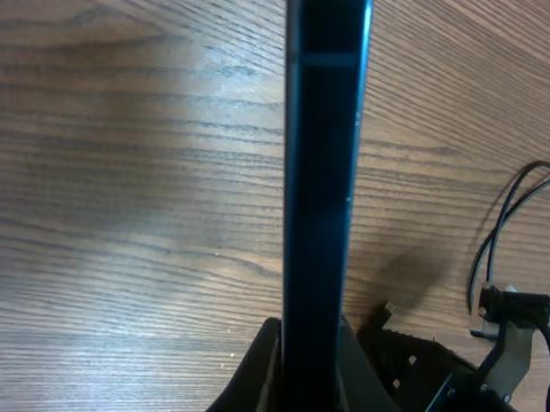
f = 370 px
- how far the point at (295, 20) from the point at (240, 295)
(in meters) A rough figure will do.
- 0.24 meters.
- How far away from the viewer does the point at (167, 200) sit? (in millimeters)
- 235 millimeters.
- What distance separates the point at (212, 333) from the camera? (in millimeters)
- 275 millimeters.
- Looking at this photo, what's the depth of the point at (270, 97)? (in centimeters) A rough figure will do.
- 24 centimeters.
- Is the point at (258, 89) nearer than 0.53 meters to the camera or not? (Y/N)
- Y.
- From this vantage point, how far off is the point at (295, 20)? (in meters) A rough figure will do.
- 0.05 meters.
